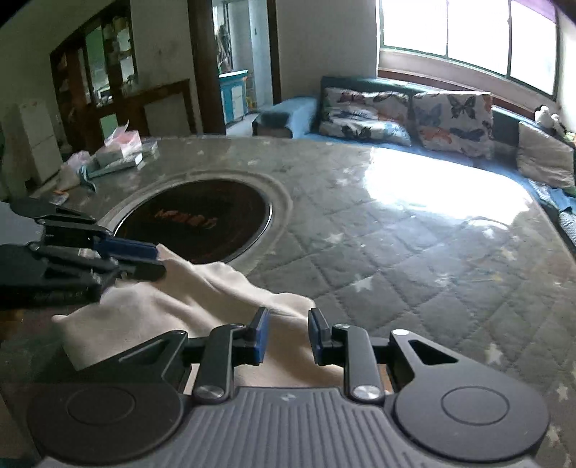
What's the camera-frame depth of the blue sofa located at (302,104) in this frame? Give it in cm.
149.5 centimetres
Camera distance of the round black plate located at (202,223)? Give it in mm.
340 millimetres
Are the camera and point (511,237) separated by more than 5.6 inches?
yes
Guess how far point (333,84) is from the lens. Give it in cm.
169.8 centimetres
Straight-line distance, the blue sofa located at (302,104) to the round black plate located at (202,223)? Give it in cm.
145.8 centimetres
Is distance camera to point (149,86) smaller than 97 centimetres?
no
